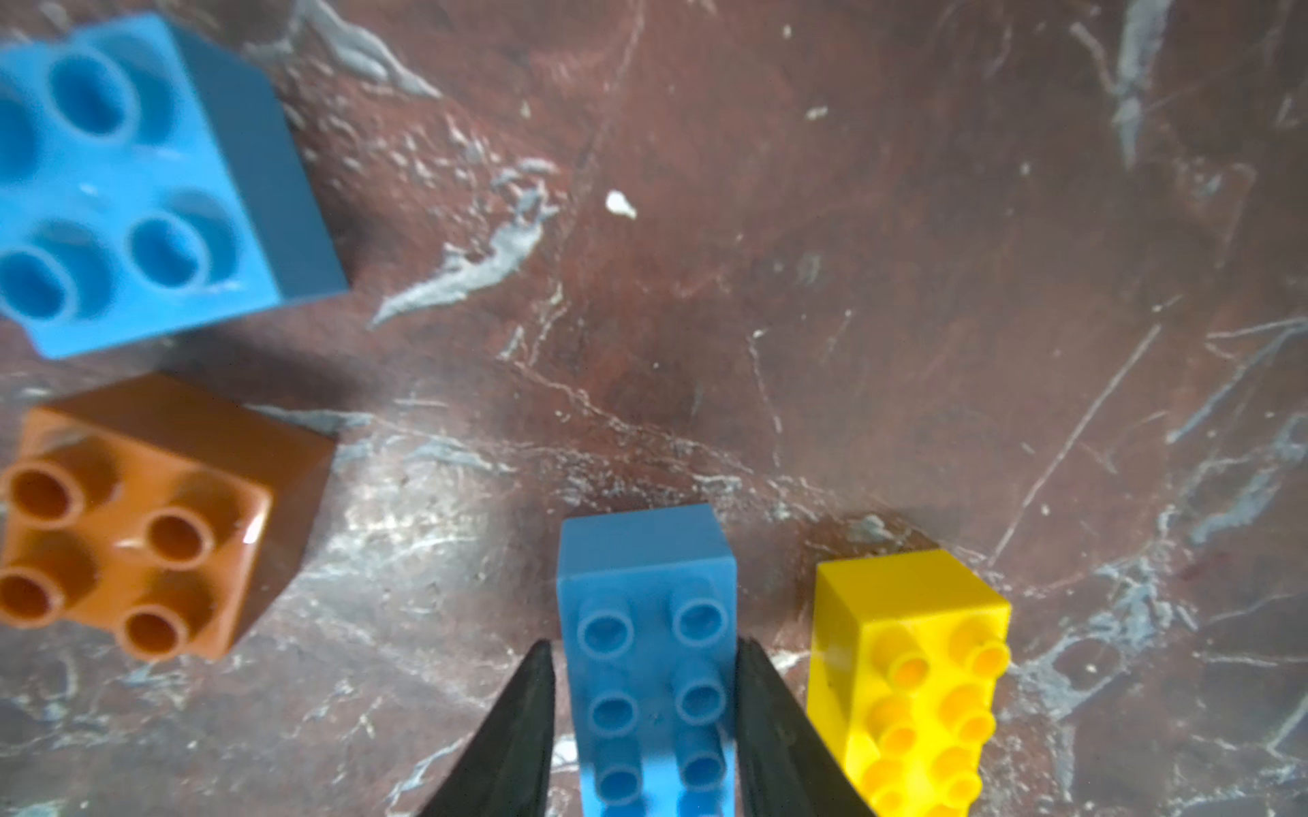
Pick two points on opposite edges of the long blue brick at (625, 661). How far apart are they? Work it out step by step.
True size ≈ 3.1 cm
Opposite edges: (567, 661), (734, 661)
Size in the image = 734 - 567 = 167 px
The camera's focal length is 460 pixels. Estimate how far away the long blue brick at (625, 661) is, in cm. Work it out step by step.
Depth = focal length · true size / size in the image = 460 · 3.1 / 167 = 8.5 cm
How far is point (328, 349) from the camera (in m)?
0.083
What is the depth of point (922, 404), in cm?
9.9
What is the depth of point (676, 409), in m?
0.093
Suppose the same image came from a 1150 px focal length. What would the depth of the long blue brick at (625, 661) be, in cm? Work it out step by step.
Depth = focal length · true size / size in the image = 1150 · 3.1 / 167 = 21.3 cm
